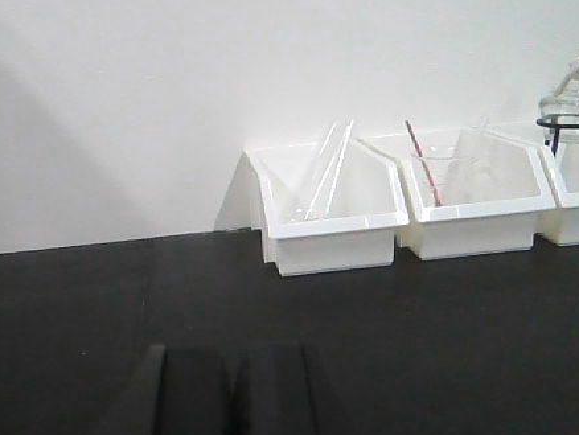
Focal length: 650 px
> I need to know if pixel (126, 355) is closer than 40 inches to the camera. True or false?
true
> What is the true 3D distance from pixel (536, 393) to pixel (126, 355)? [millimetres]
~326 millimetres
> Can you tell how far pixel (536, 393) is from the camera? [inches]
~19.0 inches
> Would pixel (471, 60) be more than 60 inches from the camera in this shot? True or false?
false
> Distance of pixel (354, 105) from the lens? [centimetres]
~89.9 centimetres
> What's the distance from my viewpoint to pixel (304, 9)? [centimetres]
~85.1 centimetres
